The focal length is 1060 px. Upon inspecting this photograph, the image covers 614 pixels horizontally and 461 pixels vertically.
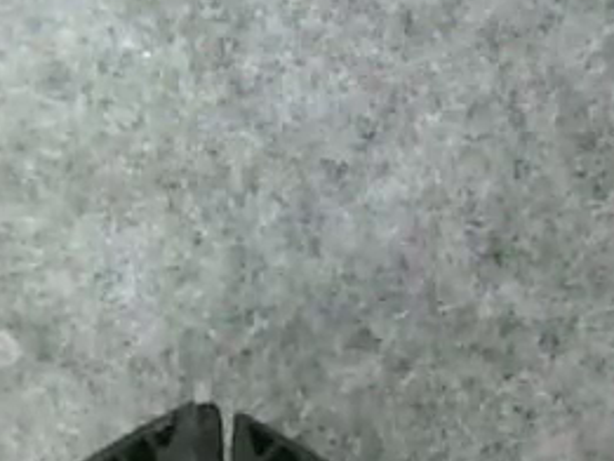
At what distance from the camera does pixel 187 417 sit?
12.3 cm

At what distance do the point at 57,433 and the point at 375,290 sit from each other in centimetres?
4.5

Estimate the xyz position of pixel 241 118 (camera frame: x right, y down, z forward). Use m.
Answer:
(-0.009, -0.015, 0.141)

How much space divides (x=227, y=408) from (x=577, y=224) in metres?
0.052

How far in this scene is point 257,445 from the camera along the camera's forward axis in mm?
121

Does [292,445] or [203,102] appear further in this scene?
[203,102]

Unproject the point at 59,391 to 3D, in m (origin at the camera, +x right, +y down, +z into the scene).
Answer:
(-0.032, 0.021, 0.136)

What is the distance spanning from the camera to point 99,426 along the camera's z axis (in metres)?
0.135

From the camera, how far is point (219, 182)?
5.50 inches

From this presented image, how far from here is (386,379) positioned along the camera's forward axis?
5.40 inches

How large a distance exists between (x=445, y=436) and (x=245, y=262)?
3.4cm

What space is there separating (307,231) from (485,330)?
0.088 feet

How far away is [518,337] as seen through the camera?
0.454ft

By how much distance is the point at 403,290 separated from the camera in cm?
13.9

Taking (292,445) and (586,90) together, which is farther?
(586,90)

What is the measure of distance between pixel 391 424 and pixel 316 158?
0.036 meters

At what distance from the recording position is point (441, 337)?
0.138 m

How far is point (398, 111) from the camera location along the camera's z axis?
0.142m

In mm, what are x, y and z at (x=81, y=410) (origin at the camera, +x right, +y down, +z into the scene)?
(-29, 23, 136)

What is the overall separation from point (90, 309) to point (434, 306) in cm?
4.5
